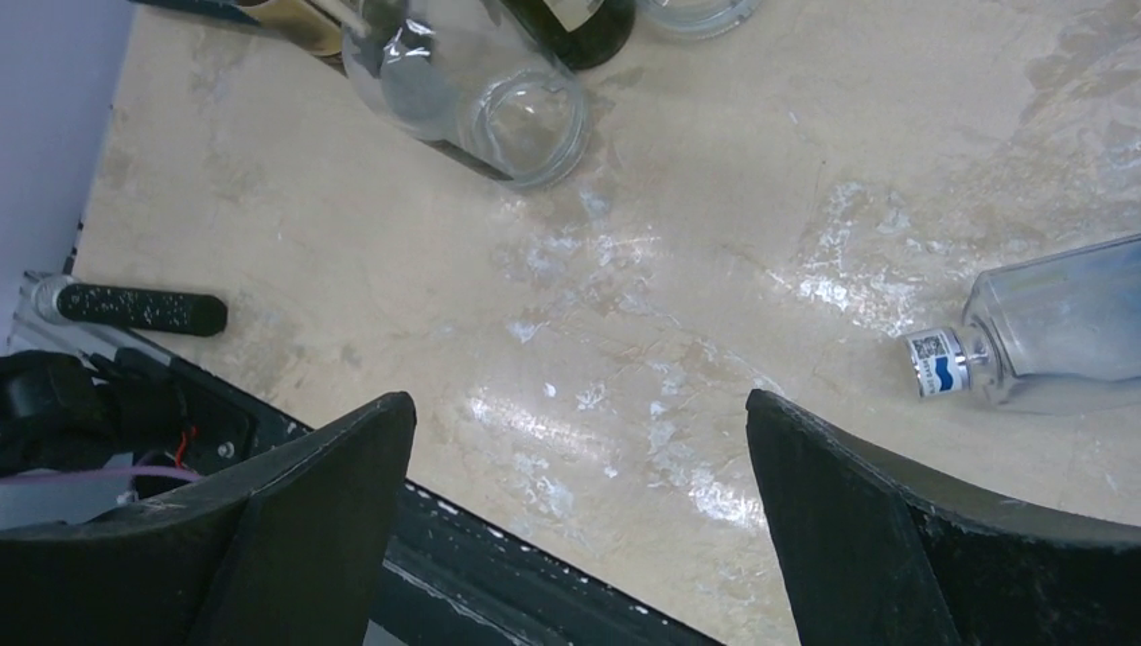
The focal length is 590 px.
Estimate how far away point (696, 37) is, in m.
0.385
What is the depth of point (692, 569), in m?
0.372
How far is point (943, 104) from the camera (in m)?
0.330
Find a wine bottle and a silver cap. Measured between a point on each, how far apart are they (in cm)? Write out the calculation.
Wine bottle: at (580, 27), depth ≈ 36.2 cm
Silver cap: at (933, 343), depth ≈ 26.8 cm
Offset in the image plane ≈ 25.4 cm
Depth offset = 36.2 − 26.8 = 9.4 cm
Straight-line distance = √(offset in the image plane² + depth offset²) = √(25.4² + 9.4²) = 27.1 cm
